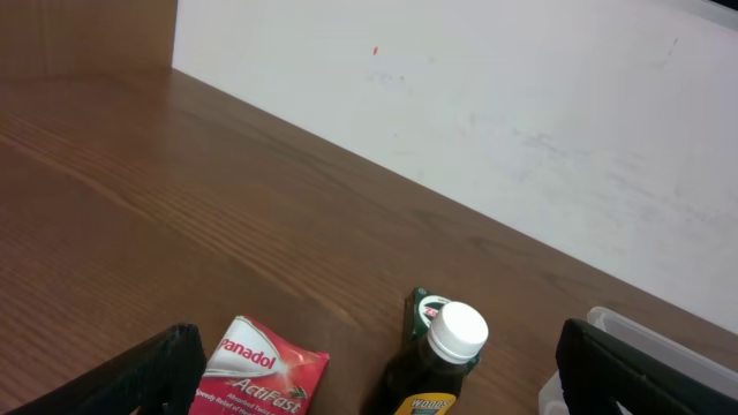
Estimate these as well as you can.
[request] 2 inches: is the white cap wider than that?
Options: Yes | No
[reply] No
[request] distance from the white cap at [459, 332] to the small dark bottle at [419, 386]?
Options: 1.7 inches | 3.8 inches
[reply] 1.7 inches
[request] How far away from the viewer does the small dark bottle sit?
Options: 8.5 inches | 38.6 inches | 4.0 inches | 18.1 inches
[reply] 8.5 inches
